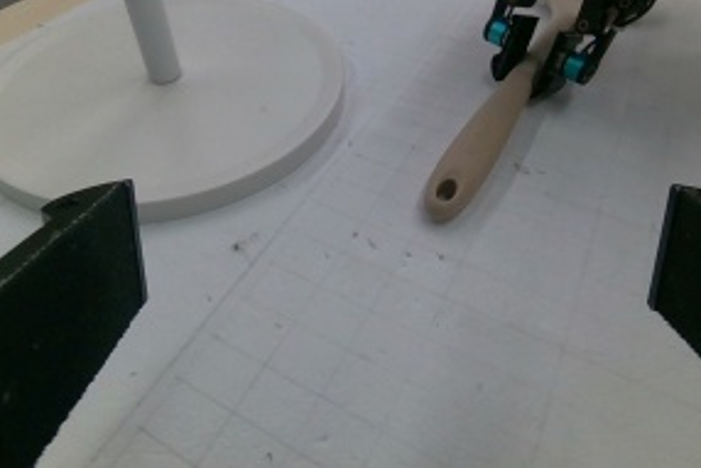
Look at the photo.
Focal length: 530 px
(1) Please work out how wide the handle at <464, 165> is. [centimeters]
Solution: Around 1.9 centimeters, I'd say.
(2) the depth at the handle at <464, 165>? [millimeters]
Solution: The handle at <464, 165> sits about 253 millimeters away.
